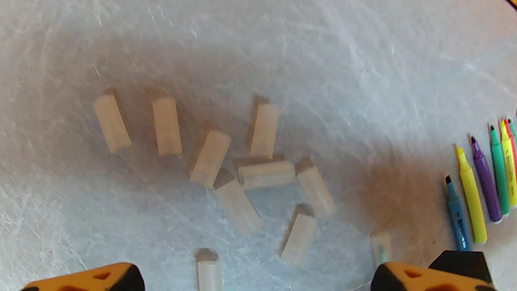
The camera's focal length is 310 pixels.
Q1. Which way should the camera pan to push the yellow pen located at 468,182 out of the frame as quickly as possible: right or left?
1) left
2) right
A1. 1

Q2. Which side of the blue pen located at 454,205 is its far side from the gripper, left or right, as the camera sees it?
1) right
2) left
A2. 1

